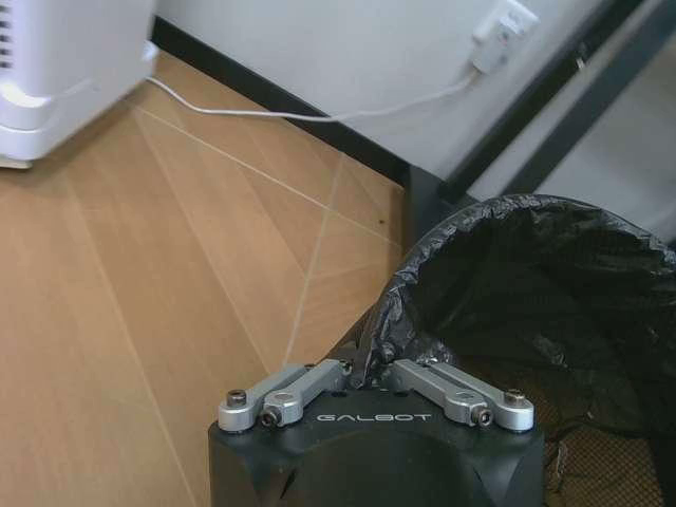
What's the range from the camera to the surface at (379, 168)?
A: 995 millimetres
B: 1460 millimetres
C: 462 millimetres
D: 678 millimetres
A

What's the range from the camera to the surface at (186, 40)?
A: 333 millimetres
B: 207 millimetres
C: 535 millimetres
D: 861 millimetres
D

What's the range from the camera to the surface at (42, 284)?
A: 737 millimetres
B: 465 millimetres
B

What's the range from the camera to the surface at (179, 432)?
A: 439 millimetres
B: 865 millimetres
A

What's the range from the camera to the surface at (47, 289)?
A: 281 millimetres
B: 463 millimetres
B

